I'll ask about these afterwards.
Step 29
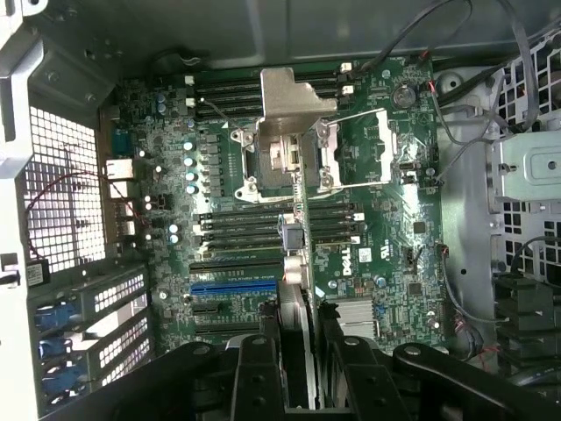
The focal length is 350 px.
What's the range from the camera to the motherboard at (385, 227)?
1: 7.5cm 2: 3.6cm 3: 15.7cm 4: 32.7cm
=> 4
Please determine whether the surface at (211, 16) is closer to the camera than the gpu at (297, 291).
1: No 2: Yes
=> 1
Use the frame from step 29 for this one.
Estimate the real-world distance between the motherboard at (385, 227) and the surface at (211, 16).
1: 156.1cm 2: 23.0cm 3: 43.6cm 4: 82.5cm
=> 2
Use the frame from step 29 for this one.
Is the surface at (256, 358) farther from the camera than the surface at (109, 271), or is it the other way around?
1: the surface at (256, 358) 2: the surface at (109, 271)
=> 2
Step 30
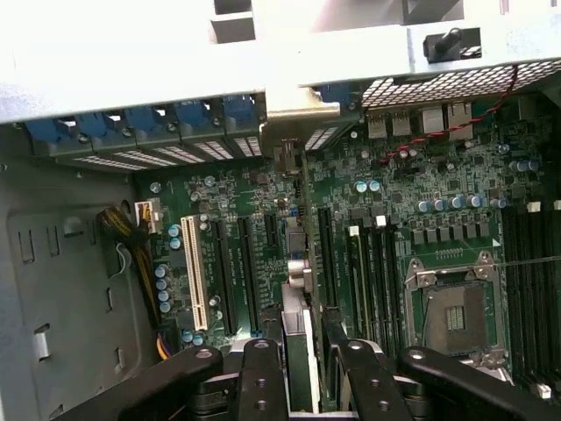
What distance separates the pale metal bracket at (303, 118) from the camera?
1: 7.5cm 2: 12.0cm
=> 2
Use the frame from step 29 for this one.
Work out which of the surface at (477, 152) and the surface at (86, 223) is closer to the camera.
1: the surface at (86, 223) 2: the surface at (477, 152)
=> 1
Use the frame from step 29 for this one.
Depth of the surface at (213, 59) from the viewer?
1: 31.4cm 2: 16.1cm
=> 1
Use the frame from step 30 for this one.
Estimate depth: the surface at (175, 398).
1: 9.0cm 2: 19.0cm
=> 1
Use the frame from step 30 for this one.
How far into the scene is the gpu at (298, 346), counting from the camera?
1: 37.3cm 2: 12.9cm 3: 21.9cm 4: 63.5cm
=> 2
